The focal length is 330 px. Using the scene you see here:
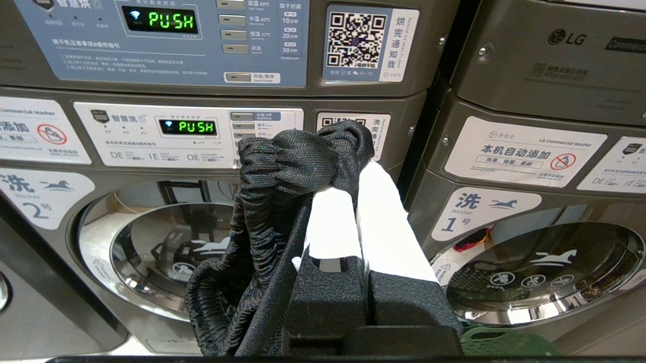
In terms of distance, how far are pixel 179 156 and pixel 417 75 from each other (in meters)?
0.336

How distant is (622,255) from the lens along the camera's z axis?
719 mm

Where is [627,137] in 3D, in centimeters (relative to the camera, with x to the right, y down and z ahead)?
(41.2, -5.8, 44.0)

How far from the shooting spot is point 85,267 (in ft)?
2.219

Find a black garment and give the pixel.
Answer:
[282, 202]

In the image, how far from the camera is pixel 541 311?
0.866 metres

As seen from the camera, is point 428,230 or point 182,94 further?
point 428,230

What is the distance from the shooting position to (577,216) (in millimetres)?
581

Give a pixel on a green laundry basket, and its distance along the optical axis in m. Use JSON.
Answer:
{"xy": [504, 345], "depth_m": 0.967}

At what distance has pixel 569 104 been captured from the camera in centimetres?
40.8

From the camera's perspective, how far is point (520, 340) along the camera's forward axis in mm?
956

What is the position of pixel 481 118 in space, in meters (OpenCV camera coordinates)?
(0.212, -0.084, 0.438)

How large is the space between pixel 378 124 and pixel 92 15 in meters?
0.341

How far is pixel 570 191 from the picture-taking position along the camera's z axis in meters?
0.523

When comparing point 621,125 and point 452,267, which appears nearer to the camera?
point 621,125

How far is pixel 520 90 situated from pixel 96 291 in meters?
0.916

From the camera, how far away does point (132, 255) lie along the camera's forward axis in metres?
0.661

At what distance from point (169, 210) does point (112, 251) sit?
0.178 meters

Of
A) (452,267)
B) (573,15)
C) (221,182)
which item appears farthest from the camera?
(452,267)
